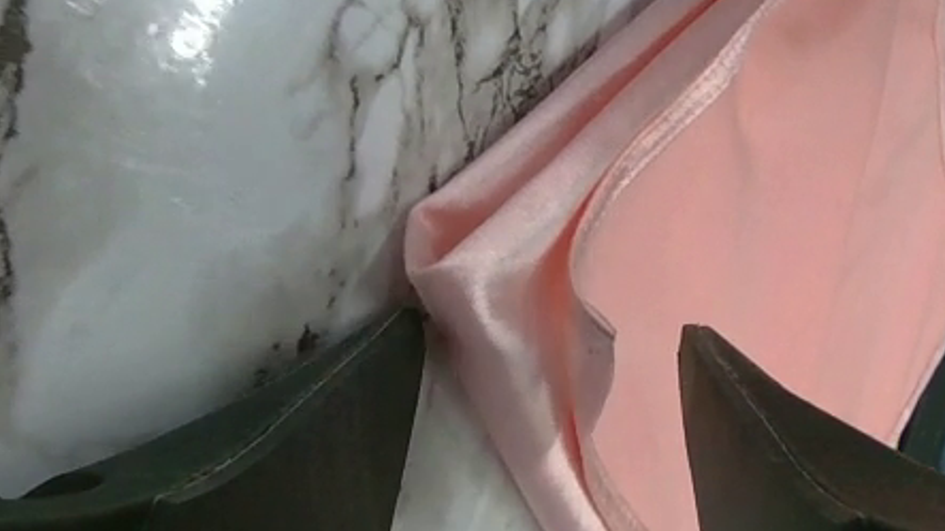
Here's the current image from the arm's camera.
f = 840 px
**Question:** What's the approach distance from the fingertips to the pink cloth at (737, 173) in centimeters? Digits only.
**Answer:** 7.4

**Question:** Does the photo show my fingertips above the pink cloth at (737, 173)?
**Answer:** no

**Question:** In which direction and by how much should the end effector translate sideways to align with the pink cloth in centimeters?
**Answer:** right by 5.2

